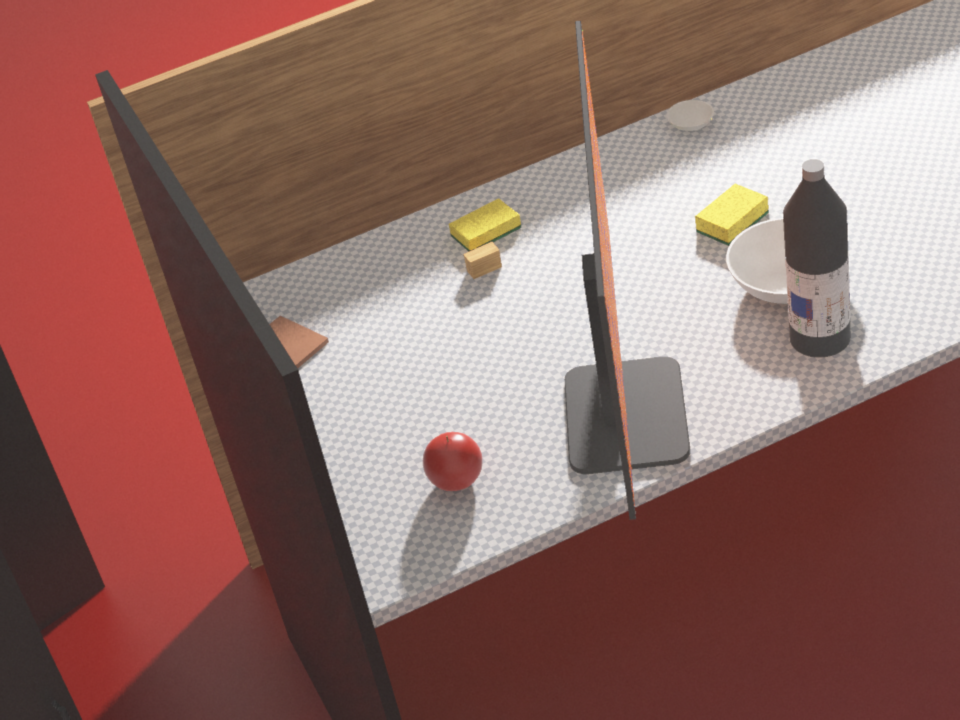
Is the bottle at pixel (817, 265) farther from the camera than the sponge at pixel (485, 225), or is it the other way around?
The sponge.

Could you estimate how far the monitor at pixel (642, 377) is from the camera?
8.8 ft.

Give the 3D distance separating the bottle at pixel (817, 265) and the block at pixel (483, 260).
1.9 ft.

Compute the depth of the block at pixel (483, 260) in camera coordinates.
9.5 ft.

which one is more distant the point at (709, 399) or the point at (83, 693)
The point at (83, 693).

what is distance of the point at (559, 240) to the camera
9.7 ft.

